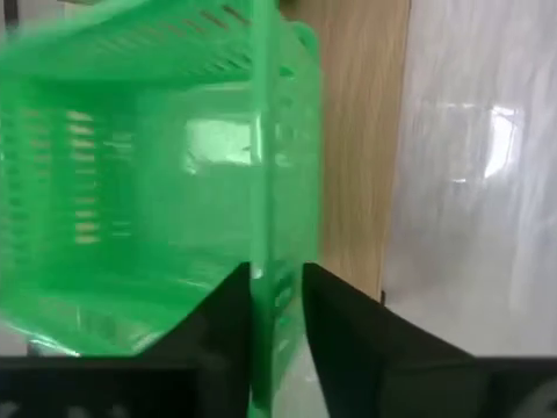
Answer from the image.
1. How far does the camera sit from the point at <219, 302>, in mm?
It's 77 mm away.
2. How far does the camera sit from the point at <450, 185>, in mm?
It's 203 mm away.
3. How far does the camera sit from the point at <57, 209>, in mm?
It's 213 mm away.
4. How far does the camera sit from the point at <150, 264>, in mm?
It's 233 mm away.
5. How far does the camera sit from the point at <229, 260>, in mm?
It's 216 mm away.
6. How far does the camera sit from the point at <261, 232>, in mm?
It's 95 mm away.
